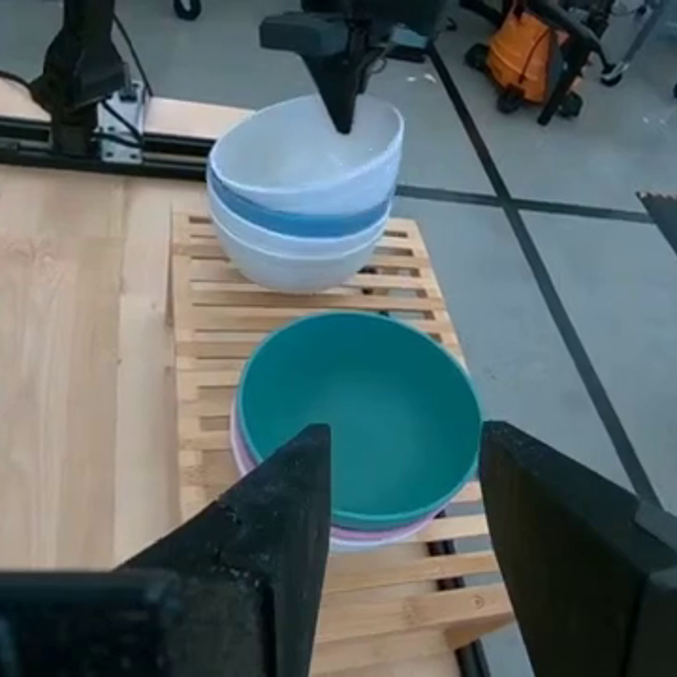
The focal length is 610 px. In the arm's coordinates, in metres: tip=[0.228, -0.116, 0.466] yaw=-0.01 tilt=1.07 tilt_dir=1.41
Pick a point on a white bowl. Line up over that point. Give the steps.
White bowl: at (303, 140)
Where the gripper would land: below the picture
Gap right in the picture ≈ 0.006 m
Gap up in the picture ≈ 0.401 m
Picture right, in the arm's axes = (cos(yaw), sin(yaw)) = (cos(-0.01), sin(-0.01)) = (1.000, -0.010)
Picture up, in the arm's axes = (-sin(yaw), cos(yaw)) = (0.010, 1.000)
Move = gap right · picture right + gap up · picture up = 0.006 · (1.000, -0.010) + 0.401 · (0.010, 1.000) = (0.010, 0.401) m
Target = tip + move = (0.228, -0.116) + (0.010, 0.401) = (0.238, 0.285) m
Distance to move = √(0.010² + 0.401²) = 0.401 m
Already lined up (within 0.02 m)? 0.401 ≥ 0.02, so no
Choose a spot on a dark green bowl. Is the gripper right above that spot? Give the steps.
Dark green bowl: at (358, 418)
Where the gripper would land: below the picture
Gap right in the picture ≈ 0.064 m
Gap up in the picture ≈ 0.166 m
Picture right, in the arm's axes = (cos(yaw), sin(yaw)) = (cos(-0.01), sin(-0.01)) = (1.000, -0.010)
Picture up, in the arm's axes = (-sin(yaw), cos(yaw)) = (0.010, 1.000)
Move = gap right · picture right + gap up · picture up = 0.064 · (1.000, -0.010) + 0.166 · (0.010, 1.000) = (0.066, 0.165) m
Target = tip + move = (0.228, -0.116) + (0.066, 0.165) = (0.294, 0.049) m
Distance to move = √(0.066² + 0.165²) = 0.178 m
Lined up (within 0.02 m)? 0.178 ≥ 0.02, so no
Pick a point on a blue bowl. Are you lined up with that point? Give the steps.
Blue bowl: at (296, 213)
Where the gripper would land: below the picture
Gap right in the picture ≈ 0.005 m
Gap up in the picture ≈ 0.299 m
Picture right, in the arm's axes = (cos(yaw), sin(yaw)) = (cos(-0.01), sin(-0.01)) = (1.000, -0.010)
Picture up, in the arm's axes = (-sin(yaw), cos(yaw)) = (0.010, 1.000)
Move = gap right · picture right + gap up · picture up = 0.005 · (1.000, -0.010) + 0.299 · (0.010, 1.000) = (0.008, 0.299) m
Target = tip + move = (0.228, -0.116) + (0.008, 0.299) = (0.236, 0.183) m
Distance to move = √(0.008² + 0.299²) = 0.299 m
Lined up (within 0.02 m)? 0.299 ≥ 0.02, so no
